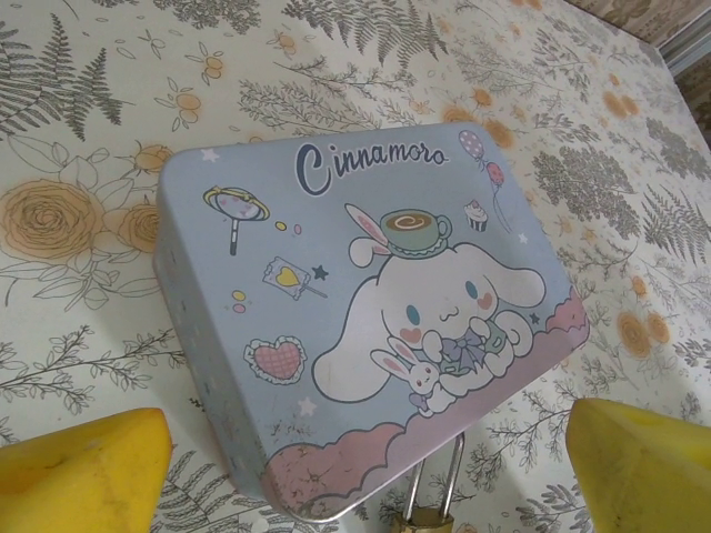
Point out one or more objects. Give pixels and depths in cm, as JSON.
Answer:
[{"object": "padlock", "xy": [428, 513], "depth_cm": 20.0}, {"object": "cartoon-printed tin", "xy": [367, 311], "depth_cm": 15.8}]

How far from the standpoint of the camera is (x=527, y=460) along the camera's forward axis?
0.258 meters

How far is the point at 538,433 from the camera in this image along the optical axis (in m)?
0.270

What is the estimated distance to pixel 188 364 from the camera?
19.2cm

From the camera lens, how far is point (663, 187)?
1.613ft

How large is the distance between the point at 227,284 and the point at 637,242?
0.420 meters

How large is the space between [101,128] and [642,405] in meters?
0.404

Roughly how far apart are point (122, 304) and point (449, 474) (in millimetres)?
173

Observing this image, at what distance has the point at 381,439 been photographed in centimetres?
14.2

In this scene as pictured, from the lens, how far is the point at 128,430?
80 mm

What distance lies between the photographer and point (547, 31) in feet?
1.661

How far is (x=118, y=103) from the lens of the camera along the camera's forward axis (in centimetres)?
22.5

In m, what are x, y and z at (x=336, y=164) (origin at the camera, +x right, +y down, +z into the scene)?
(-0.009, -0.042, 0.176)

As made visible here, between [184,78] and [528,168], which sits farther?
[528,168]

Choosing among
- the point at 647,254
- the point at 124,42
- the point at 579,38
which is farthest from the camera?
the point at 579,38

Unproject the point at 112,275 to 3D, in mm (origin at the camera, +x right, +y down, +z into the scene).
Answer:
(-110, 4, 193)

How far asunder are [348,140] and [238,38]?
154mm

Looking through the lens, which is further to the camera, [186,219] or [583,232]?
[583,232]
